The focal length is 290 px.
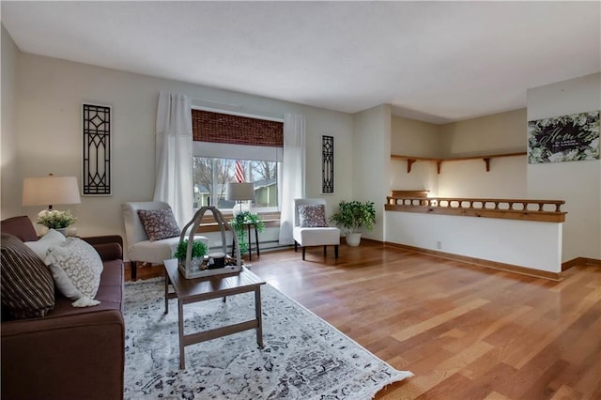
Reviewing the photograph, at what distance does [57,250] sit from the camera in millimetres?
1522

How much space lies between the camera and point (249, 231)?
4.42 meters

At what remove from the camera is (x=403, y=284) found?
331 centimetres

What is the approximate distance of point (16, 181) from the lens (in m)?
3.20

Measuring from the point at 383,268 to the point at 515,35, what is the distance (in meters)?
2.97

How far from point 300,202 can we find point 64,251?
3598 millimetres

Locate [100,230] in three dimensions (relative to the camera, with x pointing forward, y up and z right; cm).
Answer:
(373, -39, -258)

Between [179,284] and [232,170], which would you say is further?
[232,170]

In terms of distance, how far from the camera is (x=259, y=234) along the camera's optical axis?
4988 mm

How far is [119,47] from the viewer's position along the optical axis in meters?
3.18

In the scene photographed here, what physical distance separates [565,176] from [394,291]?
3.32 meters

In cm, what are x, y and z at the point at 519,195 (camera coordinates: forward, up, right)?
(571, 8, 432)

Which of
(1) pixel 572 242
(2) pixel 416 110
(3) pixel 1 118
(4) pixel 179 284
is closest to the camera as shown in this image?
(4) pixel 179 284

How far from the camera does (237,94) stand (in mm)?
4680

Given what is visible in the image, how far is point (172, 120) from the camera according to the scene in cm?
414

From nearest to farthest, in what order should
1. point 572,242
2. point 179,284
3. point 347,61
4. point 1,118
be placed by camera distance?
point 179,284 < point 1,118 < point 347,61 < point 572,242

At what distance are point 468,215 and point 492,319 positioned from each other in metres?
2.18

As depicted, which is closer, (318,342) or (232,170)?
(318,342)

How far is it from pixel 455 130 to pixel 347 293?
560cm

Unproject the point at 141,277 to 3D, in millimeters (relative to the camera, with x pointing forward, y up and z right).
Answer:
(3547, -947, -1946)

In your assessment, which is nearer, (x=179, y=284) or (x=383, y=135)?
(x=179, y=284)

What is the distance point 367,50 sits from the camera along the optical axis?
10.6 feet

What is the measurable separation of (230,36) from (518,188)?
5918 millimetres
